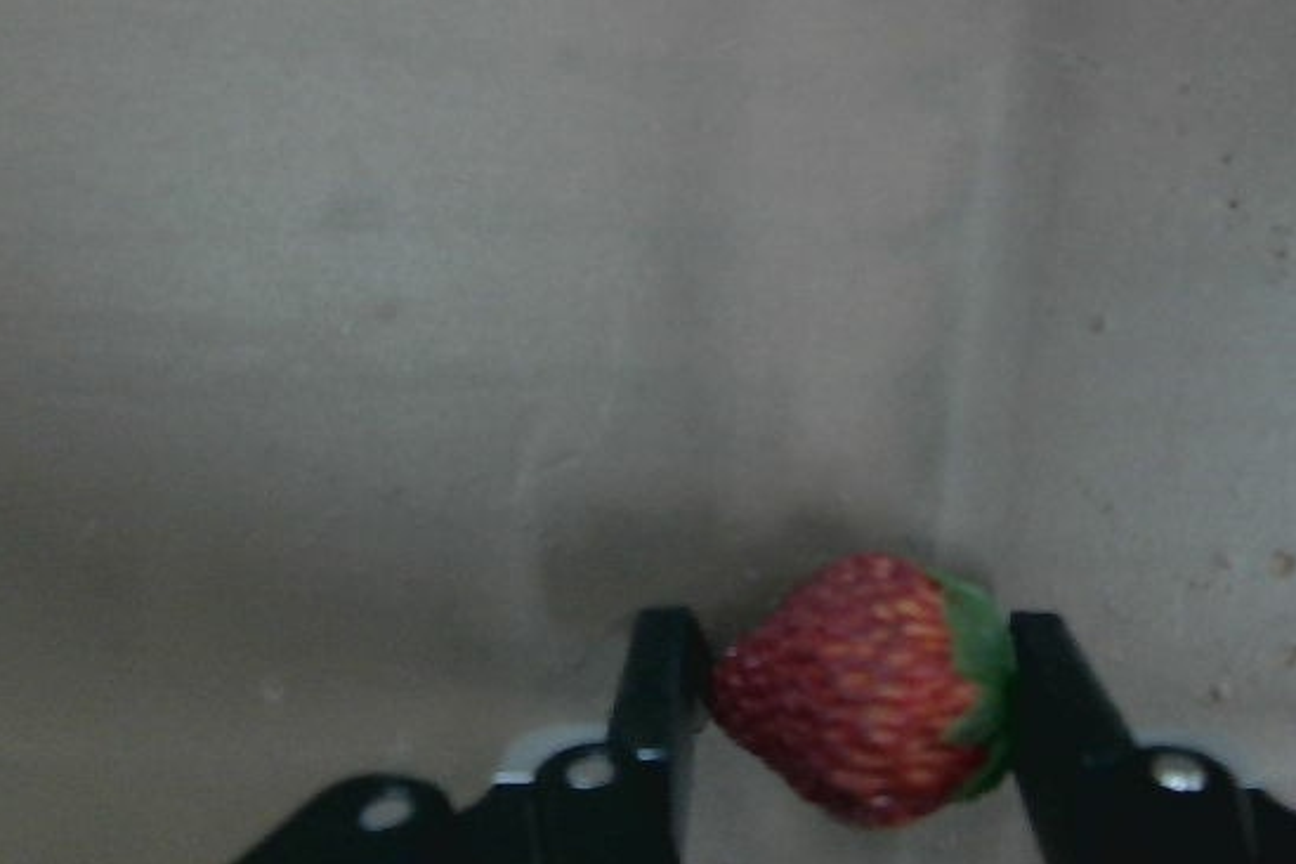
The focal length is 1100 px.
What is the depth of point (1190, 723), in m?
0.164
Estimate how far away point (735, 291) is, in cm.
14.4
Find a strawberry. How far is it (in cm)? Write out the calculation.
Position in the image: (869, 688)
Opposite edges: (787, 781), (992, 603)
Size in the image = √((992 - 787)² + (781 - 603)²) = 271 px
True size ≈ 3.4 cm
Distance = focal length · true size / size in the image = 1100 · 3.4 / 271 = 13.8 cm
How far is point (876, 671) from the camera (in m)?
0.132
